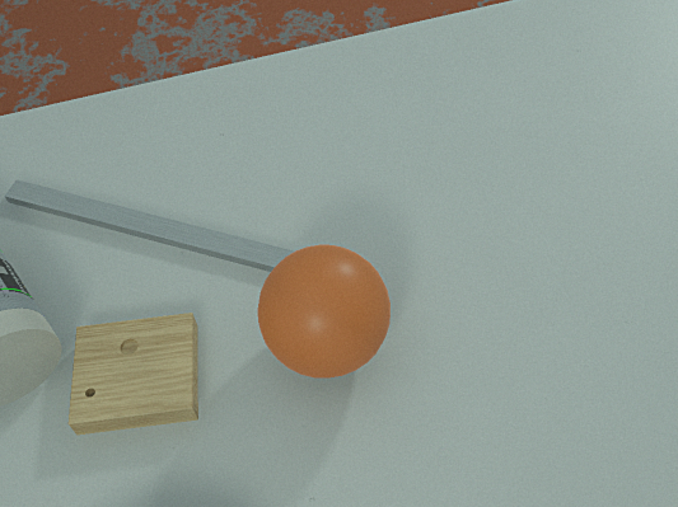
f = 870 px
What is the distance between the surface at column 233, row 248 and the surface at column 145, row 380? ~93 millimetres
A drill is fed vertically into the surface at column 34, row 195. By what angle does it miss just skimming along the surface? ~90 deg
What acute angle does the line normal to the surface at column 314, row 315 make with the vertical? ~36 deg
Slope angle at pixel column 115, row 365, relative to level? ~0 deg
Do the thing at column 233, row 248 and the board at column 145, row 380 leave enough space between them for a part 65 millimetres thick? no
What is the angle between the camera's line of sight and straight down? ~34 deg
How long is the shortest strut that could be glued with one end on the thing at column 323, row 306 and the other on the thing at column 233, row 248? ~11 millimetres
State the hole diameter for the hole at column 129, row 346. ~9 millimetres
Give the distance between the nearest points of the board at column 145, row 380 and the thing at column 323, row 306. ~40 millimetres
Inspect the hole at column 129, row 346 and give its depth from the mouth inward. ~3 millimetres
